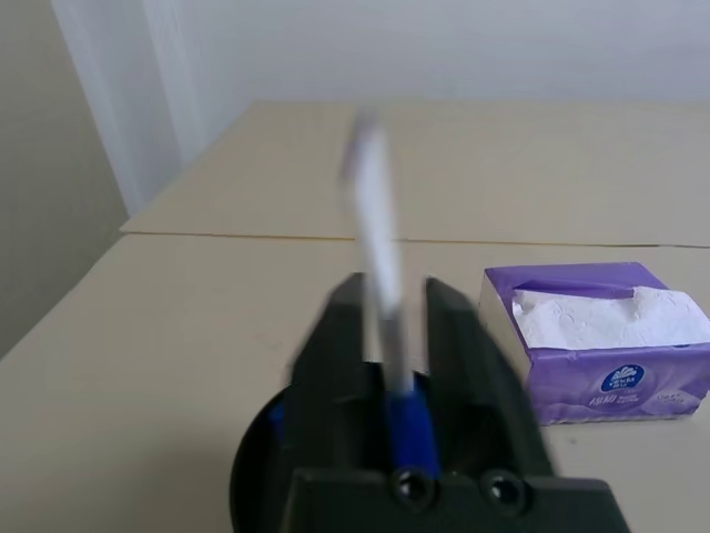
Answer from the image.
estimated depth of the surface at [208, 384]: 31.5 centimetres
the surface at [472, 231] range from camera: 46.4 centimetres
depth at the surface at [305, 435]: 7.5 centimetres
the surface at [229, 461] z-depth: 26.6 centimetres
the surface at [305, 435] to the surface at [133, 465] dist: 24.5 centimetres
